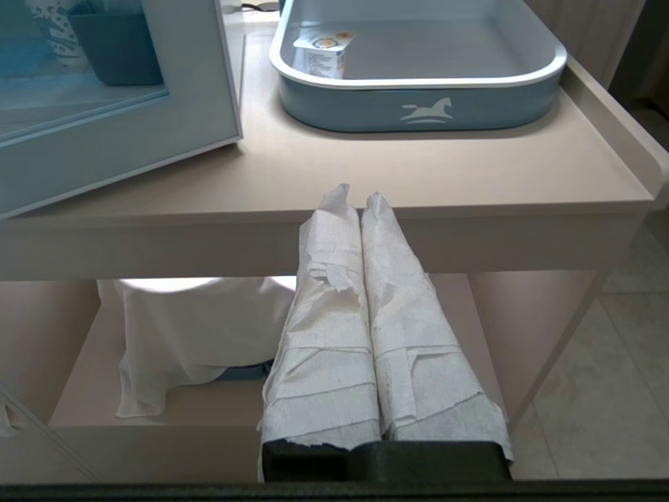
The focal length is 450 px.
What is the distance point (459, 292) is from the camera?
0.990 metres

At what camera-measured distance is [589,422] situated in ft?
3.939

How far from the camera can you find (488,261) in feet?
1.601

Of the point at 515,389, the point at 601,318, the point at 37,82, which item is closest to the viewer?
the point at 37,82

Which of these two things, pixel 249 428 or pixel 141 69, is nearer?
pixel 141 69

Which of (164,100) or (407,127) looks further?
(407,127)

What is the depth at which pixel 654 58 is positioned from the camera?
2.127m

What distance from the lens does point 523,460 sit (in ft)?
3.706

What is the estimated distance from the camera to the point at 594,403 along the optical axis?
4.052ft

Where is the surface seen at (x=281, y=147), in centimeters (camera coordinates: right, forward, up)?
(-6.1, 50.3, 11.6)

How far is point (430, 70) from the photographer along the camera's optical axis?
63.6 cm

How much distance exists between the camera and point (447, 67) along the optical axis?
63.9 cm

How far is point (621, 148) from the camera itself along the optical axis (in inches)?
18.68

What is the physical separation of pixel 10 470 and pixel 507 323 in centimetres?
105.8

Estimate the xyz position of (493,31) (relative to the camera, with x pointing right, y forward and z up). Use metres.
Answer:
(0.247, 0.713, 0.344)

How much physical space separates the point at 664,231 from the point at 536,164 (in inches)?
59.74

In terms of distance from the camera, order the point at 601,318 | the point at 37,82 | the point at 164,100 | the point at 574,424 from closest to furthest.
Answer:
the point at 164,100
the point at 37,82
the point at 574,424
the point at 601,318

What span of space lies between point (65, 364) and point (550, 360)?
851 mm

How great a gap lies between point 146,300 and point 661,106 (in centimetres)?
248.6

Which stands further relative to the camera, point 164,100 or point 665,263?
point 665,263

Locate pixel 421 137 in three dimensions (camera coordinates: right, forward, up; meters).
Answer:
(0.097, 0.513, 0.129)

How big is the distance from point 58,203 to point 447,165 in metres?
0.397

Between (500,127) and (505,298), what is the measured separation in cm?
37.5
